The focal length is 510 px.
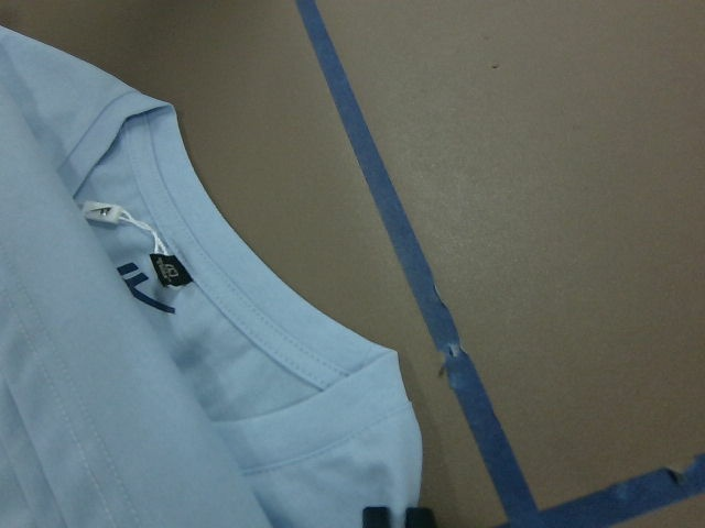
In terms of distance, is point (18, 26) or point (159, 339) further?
point (18, 26)

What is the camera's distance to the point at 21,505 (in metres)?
0.167

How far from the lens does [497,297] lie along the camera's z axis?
7.48 inches

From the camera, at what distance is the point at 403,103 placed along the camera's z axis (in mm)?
240

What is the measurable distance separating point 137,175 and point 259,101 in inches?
2.65

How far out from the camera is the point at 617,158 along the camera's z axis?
214mm

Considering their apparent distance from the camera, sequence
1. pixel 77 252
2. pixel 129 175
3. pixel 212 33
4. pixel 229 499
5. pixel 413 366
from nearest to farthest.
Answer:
pixel 229 499 → pixel 413 366 → pixel 77 252 → pixel 129 175 → pixel 212 33

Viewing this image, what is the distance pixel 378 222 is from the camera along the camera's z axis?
8.27 inches

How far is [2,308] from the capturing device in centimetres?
19.6

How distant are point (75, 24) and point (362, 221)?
21.6 centimetres

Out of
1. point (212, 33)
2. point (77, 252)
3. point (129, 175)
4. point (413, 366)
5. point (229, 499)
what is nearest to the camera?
point (229, 499)

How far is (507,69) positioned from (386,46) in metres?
0.061

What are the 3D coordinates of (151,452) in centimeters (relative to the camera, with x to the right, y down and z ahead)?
(-6.5, 6.1, 16.2)

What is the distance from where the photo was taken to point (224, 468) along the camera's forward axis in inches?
6.45

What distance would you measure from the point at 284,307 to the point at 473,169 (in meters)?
0.099

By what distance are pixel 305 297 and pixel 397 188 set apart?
0.062 m

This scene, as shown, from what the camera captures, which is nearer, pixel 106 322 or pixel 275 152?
pixel 106 322

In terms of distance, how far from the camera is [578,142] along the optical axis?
0.723ft

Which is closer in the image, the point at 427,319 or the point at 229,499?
the point at 229,499

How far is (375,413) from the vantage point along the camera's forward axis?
0.171m

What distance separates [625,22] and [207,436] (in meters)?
0.268

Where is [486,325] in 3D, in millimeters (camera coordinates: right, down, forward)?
(48, 23, 185)

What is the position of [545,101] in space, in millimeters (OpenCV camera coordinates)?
(88, -74, 233)
